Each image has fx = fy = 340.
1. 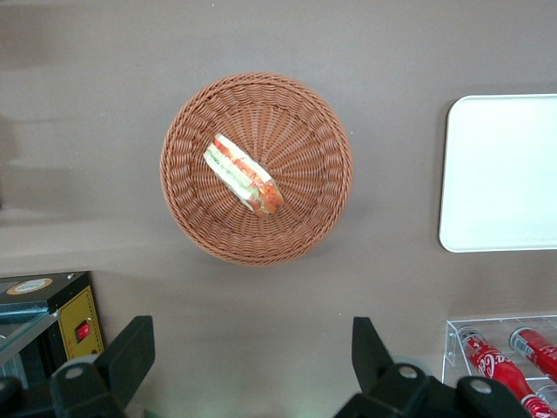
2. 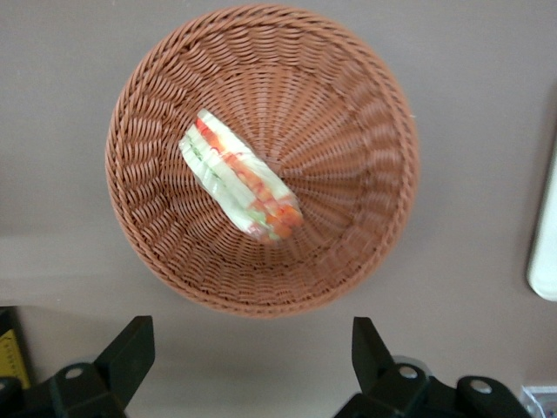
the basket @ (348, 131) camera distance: 34.9 cm
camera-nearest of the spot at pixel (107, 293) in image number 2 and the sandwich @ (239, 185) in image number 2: the sandwich @ (239, 185) in image number 2
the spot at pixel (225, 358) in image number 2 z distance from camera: 43.5 cm
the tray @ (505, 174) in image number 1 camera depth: 57.4 cm
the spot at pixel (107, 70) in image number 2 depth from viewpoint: 34.0 cm
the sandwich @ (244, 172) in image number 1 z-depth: 46.2 cm
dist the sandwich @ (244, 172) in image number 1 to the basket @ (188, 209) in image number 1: 13.7 cm
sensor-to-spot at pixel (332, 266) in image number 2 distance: 36.6 cm
